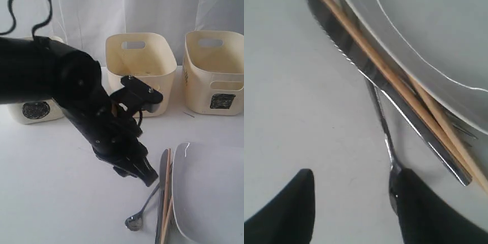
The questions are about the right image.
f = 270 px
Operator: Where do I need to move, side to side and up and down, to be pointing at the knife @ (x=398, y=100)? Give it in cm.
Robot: The planar move that aligns the end effector with the knife @ (x=398, y=100) is 3.7 cm to the right and 0.3 cm up.
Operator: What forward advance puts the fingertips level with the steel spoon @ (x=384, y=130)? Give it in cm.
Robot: Counting only the direction the gripper points, the steel spoon @ (x=384, y=130) is ahead of the jaw tips by 11.0 cm.
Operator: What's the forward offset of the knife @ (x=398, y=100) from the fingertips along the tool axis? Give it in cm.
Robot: The along-axis distance from the fingertips to the knife @ (x=398, y=100) works out to 11.9 cm.
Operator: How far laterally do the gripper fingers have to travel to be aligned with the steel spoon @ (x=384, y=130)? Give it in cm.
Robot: The lateral shift required before the jaws line up with the steel spoon @ (x=384, y=130) is 2.5 cm to the right.
